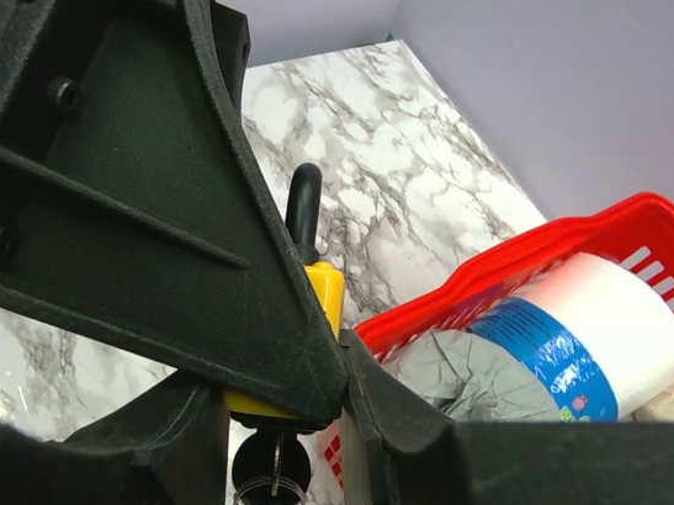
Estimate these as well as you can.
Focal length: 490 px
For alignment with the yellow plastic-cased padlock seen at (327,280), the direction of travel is right.
